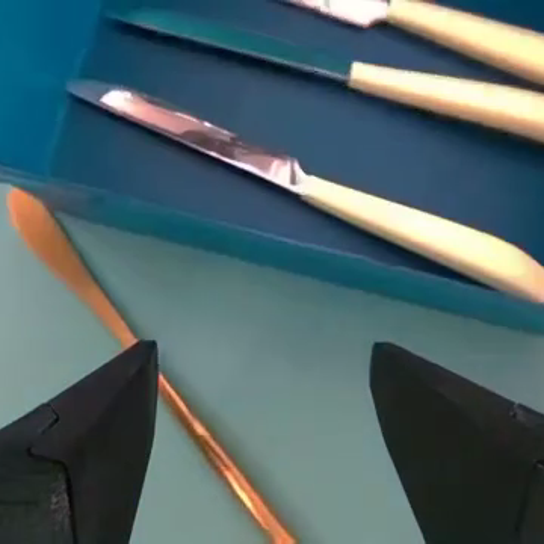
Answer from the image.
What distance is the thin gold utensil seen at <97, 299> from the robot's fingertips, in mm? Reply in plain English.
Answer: Straight-line range from the fingertips to the thin gold utensil seen at <97, 299>: 103 millimetres.
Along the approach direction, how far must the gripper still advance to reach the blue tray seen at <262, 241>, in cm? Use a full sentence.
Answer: Projected onto the approach axis, the distance from the fingertips to the blue tray seen at <262, 241> comes to 4.4 centimetres.
